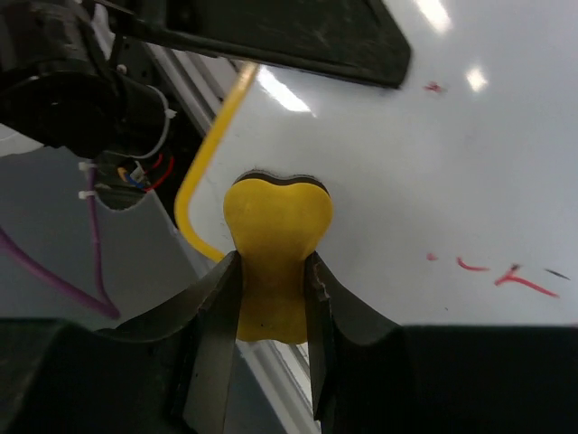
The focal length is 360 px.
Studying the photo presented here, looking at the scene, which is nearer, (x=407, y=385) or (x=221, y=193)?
(x=407, y=385)

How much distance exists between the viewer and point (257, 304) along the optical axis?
0.472 ft

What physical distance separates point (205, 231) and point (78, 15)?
0.586 ft

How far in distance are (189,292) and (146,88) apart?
0.841 ft

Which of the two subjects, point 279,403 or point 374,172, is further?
point 279,403

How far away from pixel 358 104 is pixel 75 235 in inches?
14.40

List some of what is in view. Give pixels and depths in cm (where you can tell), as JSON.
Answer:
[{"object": "yellow eraser", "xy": [275, 244], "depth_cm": 13.1}, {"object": "whiteboard", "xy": [452, 163]}]

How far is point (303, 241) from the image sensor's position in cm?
13.1

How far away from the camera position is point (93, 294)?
0.366 m

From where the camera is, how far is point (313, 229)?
5.08 inches

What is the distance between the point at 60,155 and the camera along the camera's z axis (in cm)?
39.4

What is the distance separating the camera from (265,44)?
4.45 inches

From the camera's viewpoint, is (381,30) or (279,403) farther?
(279,403)

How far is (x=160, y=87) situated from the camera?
1.092 feet

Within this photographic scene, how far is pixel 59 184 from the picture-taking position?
393 mm

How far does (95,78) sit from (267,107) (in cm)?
14.3

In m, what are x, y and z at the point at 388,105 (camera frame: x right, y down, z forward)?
(0.035, -0.041, 0.124)

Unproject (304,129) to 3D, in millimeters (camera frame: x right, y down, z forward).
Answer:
(6, -35, 134)
